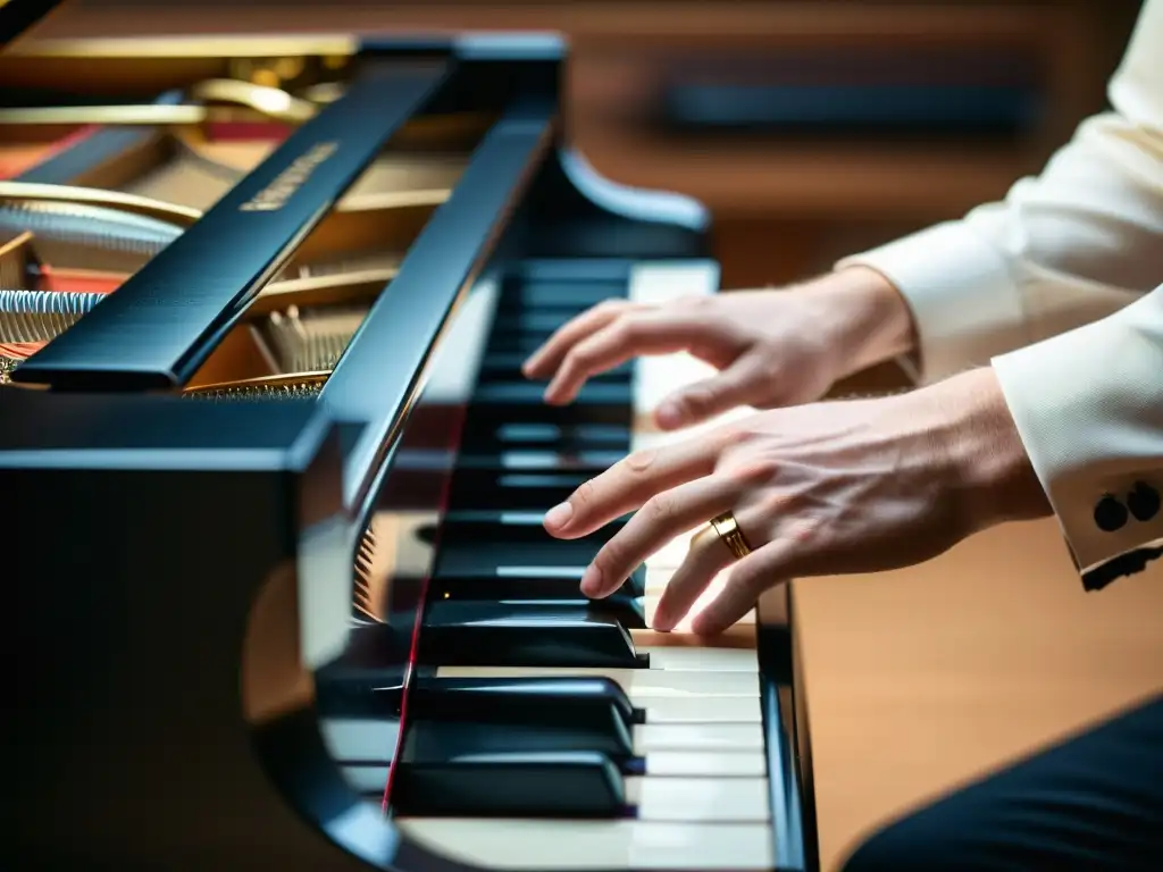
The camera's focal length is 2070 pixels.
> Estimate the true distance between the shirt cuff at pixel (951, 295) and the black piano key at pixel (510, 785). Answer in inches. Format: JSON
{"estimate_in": 18.8}
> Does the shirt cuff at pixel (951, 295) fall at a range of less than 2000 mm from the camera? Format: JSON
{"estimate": true}
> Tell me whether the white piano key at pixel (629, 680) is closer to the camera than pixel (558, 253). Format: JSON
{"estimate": true}
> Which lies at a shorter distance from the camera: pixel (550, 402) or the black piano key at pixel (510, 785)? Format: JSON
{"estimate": "black piano key at pixel (510, 785)"}
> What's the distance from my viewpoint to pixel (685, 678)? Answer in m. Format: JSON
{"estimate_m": 0.918}
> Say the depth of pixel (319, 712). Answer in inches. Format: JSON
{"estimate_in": 31.1}
